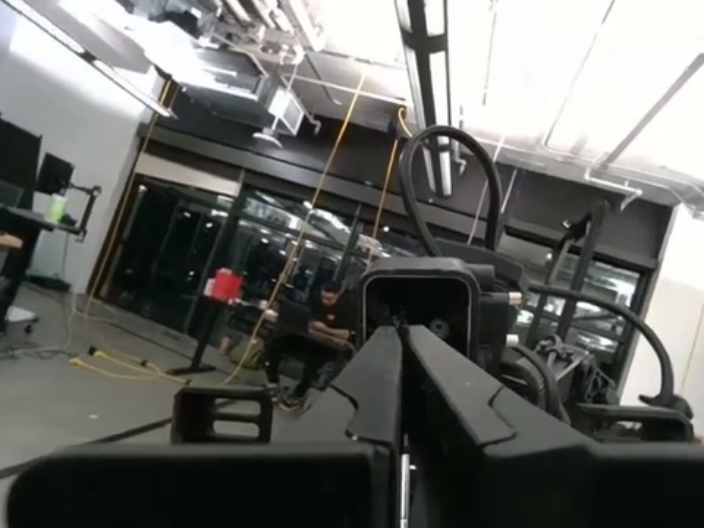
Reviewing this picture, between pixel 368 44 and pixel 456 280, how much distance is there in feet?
12.998

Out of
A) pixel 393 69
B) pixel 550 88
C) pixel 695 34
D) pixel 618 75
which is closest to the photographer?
pixel 695 34

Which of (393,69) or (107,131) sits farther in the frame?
(107,131)

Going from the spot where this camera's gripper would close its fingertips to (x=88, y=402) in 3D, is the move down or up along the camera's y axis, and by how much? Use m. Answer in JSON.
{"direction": "down", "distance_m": 0.894}

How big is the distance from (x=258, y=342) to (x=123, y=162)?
8.430ft

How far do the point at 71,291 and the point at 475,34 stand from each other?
191.16 inches

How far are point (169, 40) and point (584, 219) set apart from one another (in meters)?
3.798

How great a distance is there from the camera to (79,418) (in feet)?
9.454

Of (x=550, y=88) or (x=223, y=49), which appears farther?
(x=223, y=49)

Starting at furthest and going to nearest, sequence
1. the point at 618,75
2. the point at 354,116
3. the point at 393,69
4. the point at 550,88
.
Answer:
the point at 354,116 → the point at 393,69 → the point at 550,88 → the point at 618,75

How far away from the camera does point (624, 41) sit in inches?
106.18

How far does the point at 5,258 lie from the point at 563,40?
392.8cm

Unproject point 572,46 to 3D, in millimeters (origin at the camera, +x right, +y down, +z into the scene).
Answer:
(1358, -1340, 2883)

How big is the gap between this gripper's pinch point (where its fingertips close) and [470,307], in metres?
0.080

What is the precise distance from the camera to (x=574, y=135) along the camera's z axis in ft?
12.534

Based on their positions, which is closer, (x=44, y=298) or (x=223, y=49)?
(x=223, y=49)

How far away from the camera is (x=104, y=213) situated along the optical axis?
5.298 m

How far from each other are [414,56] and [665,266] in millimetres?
3371

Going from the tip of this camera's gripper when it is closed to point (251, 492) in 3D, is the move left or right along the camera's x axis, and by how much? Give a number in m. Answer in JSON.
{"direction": "left", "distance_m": 0.020}

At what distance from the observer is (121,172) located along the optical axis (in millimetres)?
5288

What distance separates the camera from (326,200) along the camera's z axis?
16.305 ft

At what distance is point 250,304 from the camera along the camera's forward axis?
14.314 feet

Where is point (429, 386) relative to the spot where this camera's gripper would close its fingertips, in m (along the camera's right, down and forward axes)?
(0.000, 0.000, -0.030)

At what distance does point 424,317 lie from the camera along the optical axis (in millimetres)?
186

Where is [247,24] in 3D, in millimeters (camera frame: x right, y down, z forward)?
(-788, -1805, 3591)

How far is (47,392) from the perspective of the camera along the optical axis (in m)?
3.079

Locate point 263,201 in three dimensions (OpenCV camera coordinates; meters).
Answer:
(-0.949, -0.667, 5.128)
